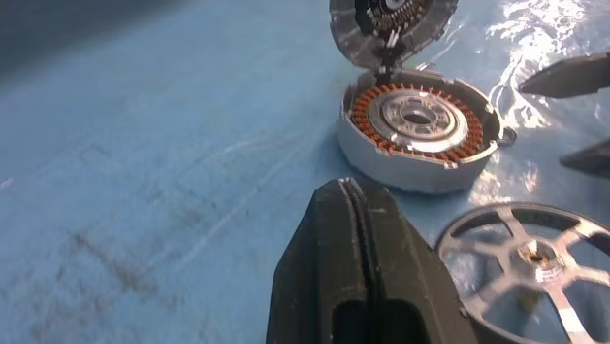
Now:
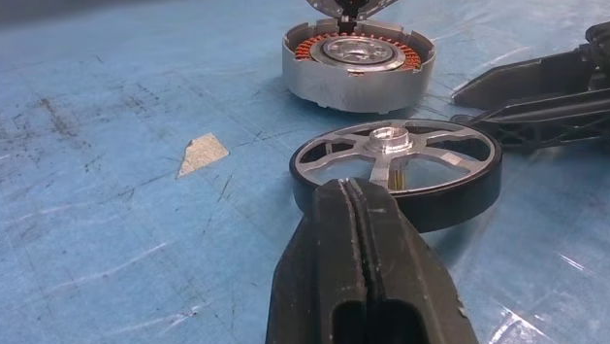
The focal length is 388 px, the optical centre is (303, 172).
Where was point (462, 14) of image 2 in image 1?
hidden
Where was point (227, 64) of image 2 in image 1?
[260, 131]
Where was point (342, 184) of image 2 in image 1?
on the gripper
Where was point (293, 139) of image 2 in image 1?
hidden
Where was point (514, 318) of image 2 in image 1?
out of view
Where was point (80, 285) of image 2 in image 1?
out of view
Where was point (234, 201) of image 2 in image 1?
hidden
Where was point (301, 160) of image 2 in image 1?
hidden
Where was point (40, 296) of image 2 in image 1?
out of view
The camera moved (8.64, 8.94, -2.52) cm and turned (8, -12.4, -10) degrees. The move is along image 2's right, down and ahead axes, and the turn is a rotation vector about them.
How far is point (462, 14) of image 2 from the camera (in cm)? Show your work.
Same point in image 1: hidden, so can't triangulate
Depth by eye ≈ 39.0 cm
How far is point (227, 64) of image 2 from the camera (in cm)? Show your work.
Same point in image 1: (260, 131)
Lens distortion: small
Without the rotation = (260, 131) rotated by (-8, 12.4, 10) degrees = (347, 186)
Disparity in y = 186 − 64 = 122 px
Pixels from centre = 186 − 172 = 14 px
Depth = (focal length × move down − pixels from centre × move ahead) ÷ disparity = (388 × 8.94 − 14 × (-2.52)) ÷ 122 = (3468.72 − (-35.28)) ÷ 122 = 3504 ÷ 122 = 28.7 cm
